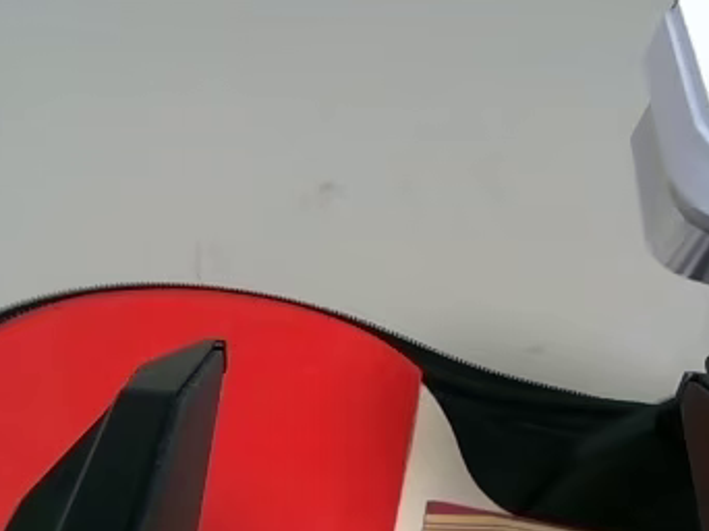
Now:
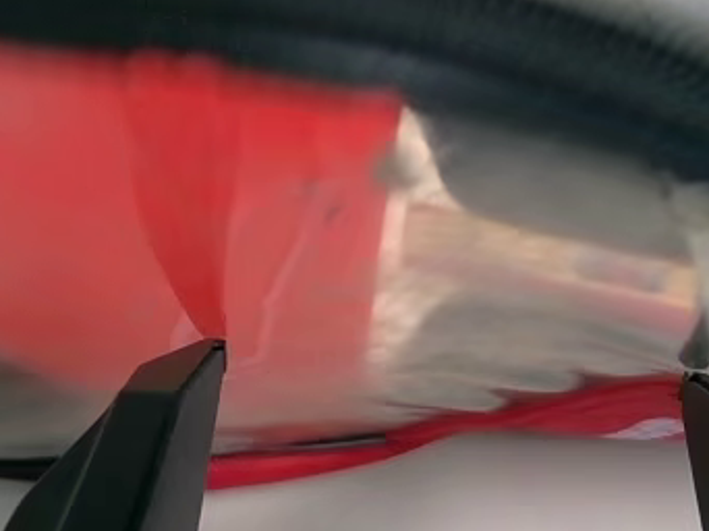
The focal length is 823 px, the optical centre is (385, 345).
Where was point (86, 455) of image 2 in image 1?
on the gripper
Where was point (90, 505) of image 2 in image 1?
on the gripper
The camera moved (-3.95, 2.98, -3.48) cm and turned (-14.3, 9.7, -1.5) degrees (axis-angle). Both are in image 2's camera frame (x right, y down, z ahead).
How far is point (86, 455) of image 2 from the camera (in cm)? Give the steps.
Match in image 1: it moves with the camera, so can't triangulate
Depth by eye ≈ 9.1 cm
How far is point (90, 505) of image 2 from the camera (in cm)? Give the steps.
Match in image 1: it moves with the camera, so can't triangulate
Depth by eye ≈ 8.3 cm
